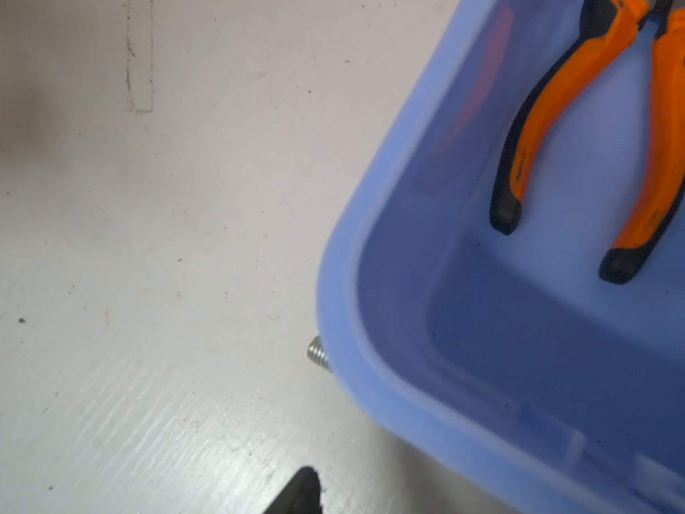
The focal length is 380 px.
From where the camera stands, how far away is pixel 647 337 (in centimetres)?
10.7

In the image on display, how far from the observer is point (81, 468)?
15.5 centimetres

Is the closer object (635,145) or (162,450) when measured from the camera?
(635,145)

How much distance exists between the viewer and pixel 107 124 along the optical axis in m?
0.194

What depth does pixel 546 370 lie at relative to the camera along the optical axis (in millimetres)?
114

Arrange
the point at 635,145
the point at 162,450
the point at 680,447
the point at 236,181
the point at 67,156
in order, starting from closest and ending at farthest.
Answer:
the point at 680,447 → the point at 635,145 → the point at 162,450 → the point at 236,181 → the point at 67,156

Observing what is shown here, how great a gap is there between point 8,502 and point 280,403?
0.100 meters

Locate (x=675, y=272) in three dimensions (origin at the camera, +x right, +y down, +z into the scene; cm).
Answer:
(11.4, 0.5, 10.8)

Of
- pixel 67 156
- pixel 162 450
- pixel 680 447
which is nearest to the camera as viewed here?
pixel 680 447

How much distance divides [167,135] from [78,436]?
11.4cm

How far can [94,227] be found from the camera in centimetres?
18.1

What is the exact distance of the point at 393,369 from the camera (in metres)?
0.064

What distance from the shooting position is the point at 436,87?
75 millimetres

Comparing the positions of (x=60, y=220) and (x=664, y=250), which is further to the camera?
(x=60, y=220)

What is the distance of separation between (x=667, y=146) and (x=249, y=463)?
17.4 cm

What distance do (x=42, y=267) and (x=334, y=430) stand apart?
0.135 metres

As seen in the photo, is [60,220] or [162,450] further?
[60,220]

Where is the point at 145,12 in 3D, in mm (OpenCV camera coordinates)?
(-87, -106, 207)

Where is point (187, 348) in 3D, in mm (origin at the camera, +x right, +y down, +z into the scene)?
(-54, 32, 156)

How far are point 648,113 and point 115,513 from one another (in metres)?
0.235

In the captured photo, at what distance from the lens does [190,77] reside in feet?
0.623

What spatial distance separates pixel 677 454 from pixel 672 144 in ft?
0.310

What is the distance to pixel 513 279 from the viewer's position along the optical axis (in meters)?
0.124
